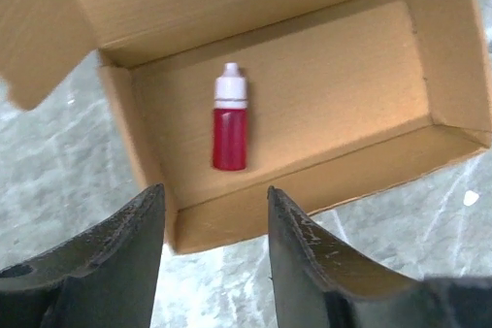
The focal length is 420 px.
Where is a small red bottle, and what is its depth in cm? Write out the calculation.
Position in the image: (230, 83)
Edges: (229, 170), (232, 63)
Apparent span = √((232 - 229)² + (170 - 63)²) = 107 px
True span ≈ 5.9 cm
Depth = focal length · true span / apparent span = 420 · 5.9 / 107 = 23.2 cm
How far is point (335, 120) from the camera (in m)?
0.253
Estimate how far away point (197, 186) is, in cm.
24.9
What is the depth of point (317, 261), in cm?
8.2
